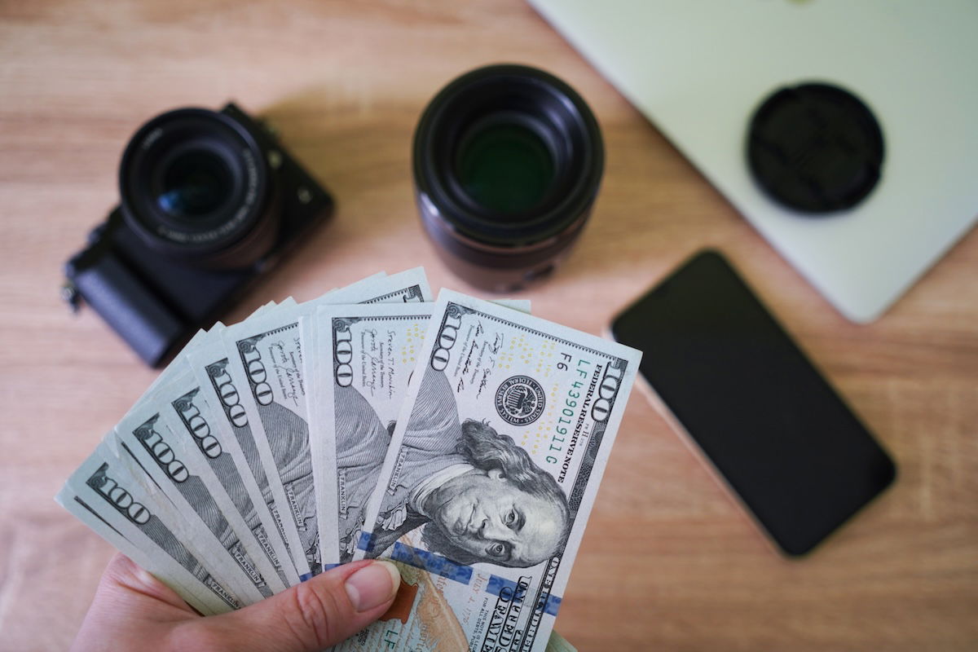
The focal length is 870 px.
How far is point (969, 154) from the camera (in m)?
0.417
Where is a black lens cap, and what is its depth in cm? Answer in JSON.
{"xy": [815, 148], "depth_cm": 41.6}
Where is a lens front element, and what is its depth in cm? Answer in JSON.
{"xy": [504, 168], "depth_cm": 39.7}
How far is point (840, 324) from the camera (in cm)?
42.2
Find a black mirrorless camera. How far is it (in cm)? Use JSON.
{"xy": [192, 226], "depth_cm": 37.2}
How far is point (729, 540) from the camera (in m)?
0.409
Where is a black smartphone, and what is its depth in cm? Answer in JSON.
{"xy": [752, 403], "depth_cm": 41.4}
